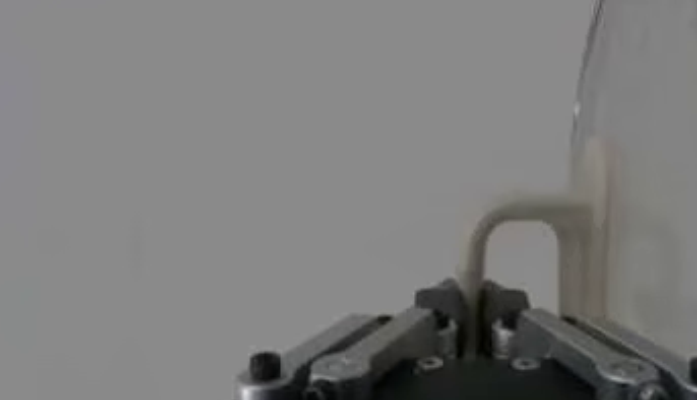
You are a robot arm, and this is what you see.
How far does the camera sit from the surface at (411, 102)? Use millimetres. Around 554 millimeters.
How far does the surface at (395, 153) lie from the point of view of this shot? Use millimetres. Around 573 millimeters.
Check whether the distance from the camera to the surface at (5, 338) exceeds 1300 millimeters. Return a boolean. False
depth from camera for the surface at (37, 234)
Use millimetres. Around 645 millimeters.
